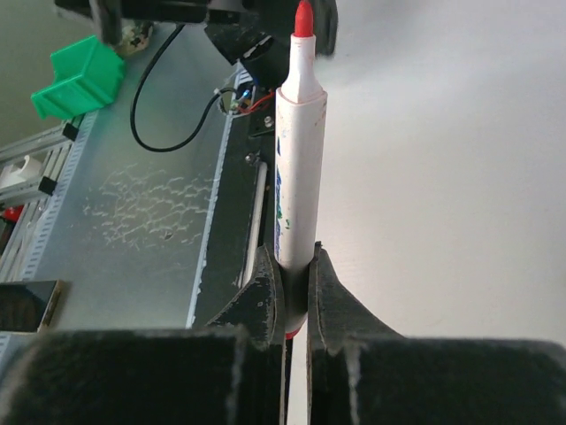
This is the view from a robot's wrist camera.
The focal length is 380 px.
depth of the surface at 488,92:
15.0 inches.
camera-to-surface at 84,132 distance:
30.1 inches.
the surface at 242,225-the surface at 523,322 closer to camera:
The surface at 523,322.
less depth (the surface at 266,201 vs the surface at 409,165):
The surface at 409,165.
